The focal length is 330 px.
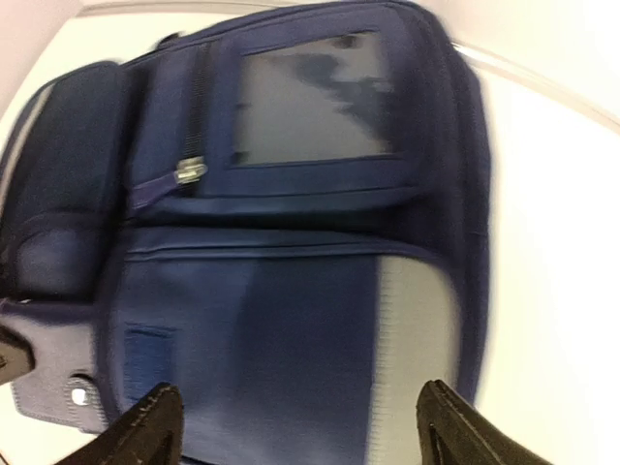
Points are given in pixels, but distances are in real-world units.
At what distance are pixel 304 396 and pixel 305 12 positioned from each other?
223mm

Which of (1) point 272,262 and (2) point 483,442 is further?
(1) point 272,262

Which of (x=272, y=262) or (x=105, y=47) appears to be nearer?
(x=272, y=262)

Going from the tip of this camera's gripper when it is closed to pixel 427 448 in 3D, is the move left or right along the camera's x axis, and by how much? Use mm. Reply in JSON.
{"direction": "right", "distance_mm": 34}

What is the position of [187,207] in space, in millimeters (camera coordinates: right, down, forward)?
(-58, -13, 162)

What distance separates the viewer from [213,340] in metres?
0.143

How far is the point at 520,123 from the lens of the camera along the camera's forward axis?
0.269 metres

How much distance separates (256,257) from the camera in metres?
0.149

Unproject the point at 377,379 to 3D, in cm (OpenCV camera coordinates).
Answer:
(3.1, 6.0, 12.7)

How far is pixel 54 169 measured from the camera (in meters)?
0.173

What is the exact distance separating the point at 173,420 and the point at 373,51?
0.201 meters

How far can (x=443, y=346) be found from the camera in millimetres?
132

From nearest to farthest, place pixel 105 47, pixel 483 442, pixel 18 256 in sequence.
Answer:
pixel 483 442
pixel 18 256
pixel 105 47

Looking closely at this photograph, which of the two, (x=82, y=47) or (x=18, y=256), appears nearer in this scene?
(x=18, y=256)

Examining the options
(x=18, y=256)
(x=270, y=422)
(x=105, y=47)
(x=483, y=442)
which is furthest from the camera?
(x=105, y=47)

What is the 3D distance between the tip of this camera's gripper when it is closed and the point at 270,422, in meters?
0.047

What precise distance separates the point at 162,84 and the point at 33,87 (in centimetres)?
48.7

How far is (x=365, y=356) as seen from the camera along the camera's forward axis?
13.0cm

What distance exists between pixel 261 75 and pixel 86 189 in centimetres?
12.6

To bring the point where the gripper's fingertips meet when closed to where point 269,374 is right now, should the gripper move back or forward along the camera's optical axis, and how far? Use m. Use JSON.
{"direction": "forward", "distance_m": 0.039}

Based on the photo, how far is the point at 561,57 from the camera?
0.250 meters

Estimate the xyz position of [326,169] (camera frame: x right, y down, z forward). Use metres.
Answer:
(0.011, -0.030, 0.153)

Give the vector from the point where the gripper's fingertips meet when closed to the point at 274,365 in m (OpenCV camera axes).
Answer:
(-0.014, 0.005, 0.040)

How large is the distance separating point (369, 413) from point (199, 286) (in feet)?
0.315

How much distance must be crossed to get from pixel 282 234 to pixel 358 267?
0.122 ft

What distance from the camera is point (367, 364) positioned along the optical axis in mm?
129

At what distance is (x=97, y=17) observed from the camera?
1.429 feet
